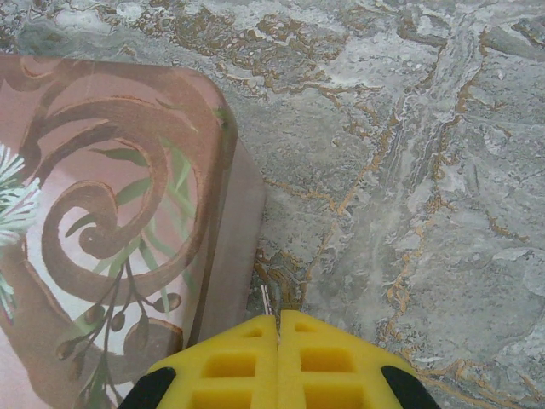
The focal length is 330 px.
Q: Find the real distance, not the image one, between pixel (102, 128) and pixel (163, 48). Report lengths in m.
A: Around 0.124 m.
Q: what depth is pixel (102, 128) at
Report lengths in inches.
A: Depth: 3.4 in.
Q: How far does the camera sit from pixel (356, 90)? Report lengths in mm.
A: The camera is 168 mm from pixel (356, 90).
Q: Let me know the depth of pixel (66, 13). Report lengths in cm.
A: 20.3 cm, roughly.
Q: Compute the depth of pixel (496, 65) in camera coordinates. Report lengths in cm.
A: 16.0 cm.
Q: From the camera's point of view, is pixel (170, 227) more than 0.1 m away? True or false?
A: False.
